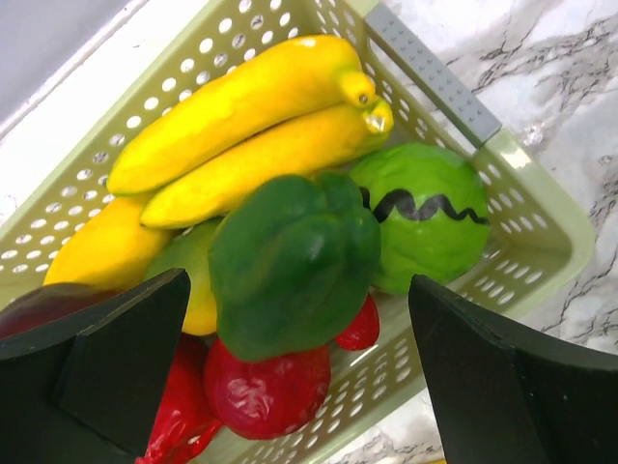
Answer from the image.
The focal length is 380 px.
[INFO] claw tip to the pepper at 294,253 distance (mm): 15
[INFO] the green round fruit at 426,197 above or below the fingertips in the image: above
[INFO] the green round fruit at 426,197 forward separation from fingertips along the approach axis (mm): 38
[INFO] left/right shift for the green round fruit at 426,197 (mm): right: 57
